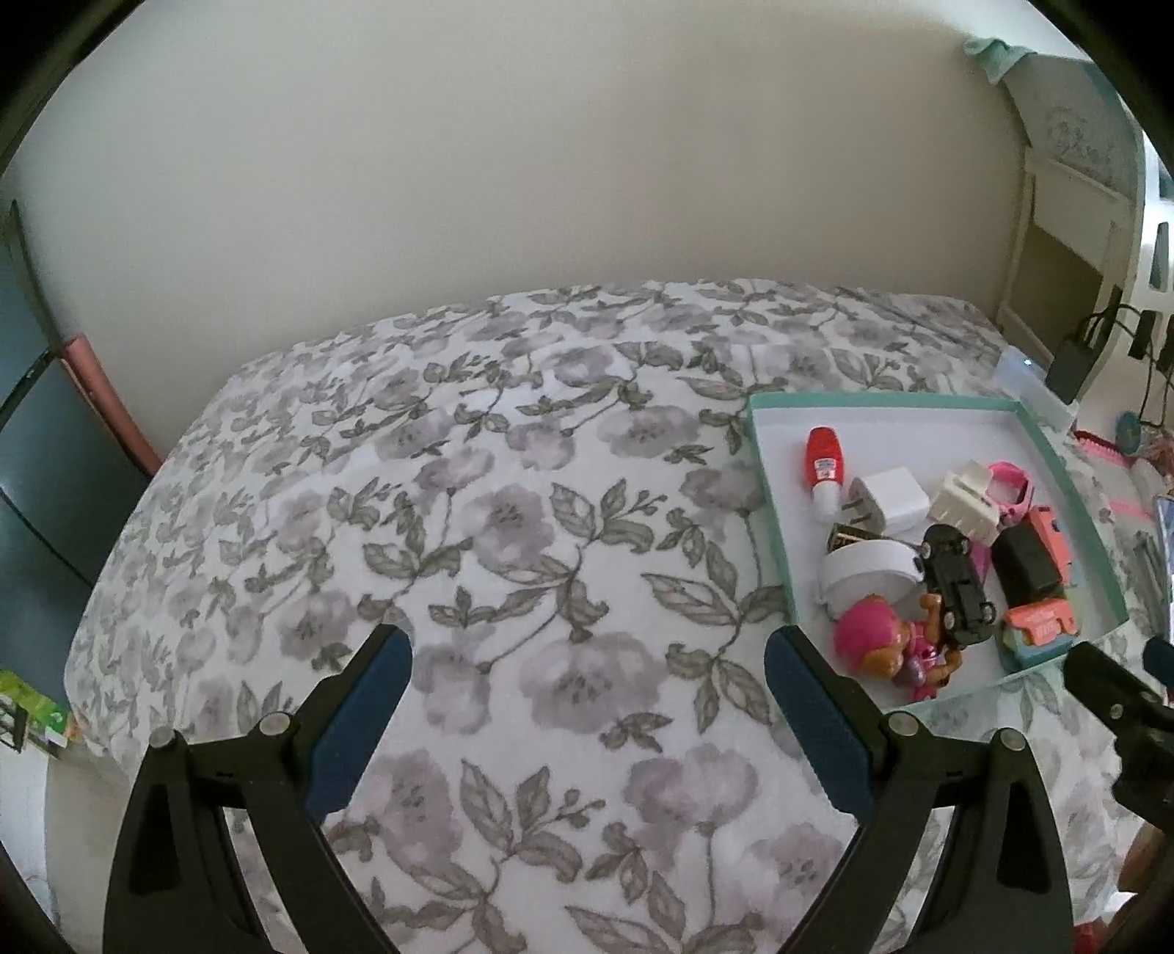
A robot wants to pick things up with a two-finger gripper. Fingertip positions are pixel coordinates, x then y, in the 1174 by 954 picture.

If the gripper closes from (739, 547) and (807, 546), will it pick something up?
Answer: Yes

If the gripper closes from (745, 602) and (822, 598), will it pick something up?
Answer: No

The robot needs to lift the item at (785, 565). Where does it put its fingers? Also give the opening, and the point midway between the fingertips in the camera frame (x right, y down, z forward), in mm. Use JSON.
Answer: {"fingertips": [[754, 550], [793, 547]], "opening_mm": 25, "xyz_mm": [113, 27, 253]}

